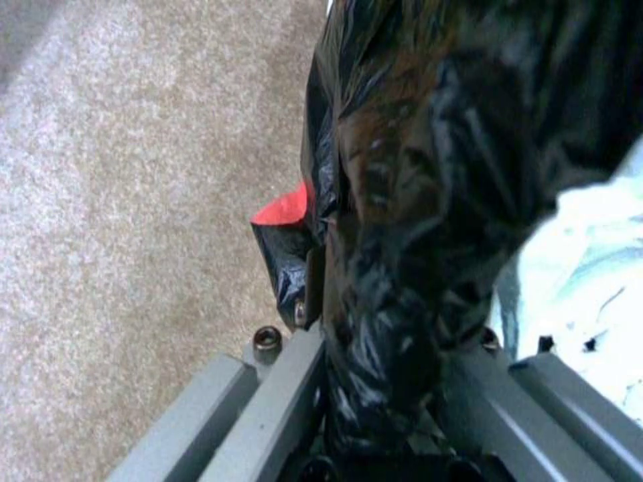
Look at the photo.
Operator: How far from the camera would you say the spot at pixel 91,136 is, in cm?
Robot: 34 cm
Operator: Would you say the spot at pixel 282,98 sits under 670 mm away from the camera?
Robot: yes
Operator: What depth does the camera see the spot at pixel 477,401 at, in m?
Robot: 0.09 m
